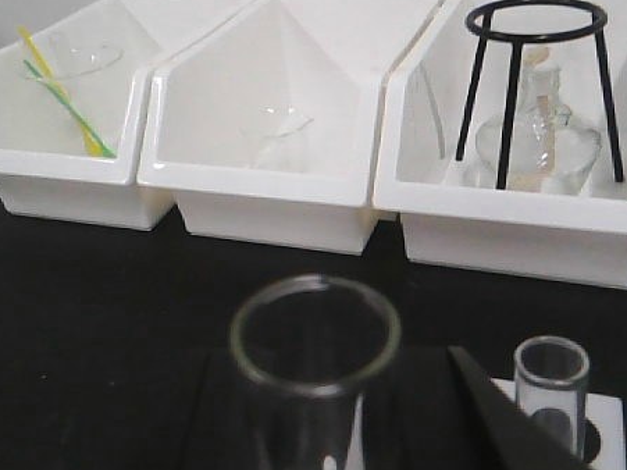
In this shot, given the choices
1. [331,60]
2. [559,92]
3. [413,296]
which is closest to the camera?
[413,296]

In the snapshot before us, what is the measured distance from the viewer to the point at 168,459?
0.083m

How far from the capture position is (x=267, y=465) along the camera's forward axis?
0.086 m

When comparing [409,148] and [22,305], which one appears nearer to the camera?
[409,148]

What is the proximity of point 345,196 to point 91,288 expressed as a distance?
0.178 m

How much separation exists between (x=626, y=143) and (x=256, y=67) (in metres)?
0.282

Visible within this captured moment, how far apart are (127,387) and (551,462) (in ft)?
1.055

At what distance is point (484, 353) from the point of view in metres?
0.358

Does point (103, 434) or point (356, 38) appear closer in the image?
point (103, 434)

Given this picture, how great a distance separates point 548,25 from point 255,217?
0.748 ft

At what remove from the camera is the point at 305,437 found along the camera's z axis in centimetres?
8.5

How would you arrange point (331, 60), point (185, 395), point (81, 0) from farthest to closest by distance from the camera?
point (81, 0)
point (331, 60)
point (185, 395)

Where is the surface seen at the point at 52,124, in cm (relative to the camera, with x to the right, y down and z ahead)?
(-20.6, -8.7, 54.7)

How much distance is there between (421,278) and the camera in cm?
41.5

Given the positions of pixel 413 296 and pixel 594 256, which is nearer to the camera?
pixel 594 256

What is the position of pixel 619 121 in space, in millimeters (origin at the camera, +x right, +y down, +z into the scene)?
(213, -79, 477)

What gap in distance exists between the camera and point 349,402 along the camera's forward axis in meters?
0.085

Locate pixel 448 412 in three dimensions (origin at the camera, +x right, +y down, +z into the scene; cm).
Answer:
(1.8, 2.3, 9.2)

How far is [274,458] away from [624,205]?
30.4 cm

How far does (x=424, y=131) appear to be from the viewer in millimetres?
443

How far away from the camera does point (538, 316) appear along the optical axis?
0.378 m

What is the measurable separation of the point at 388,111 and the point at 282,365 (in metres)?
0.316

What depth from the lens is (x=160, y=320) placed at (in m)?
0.411
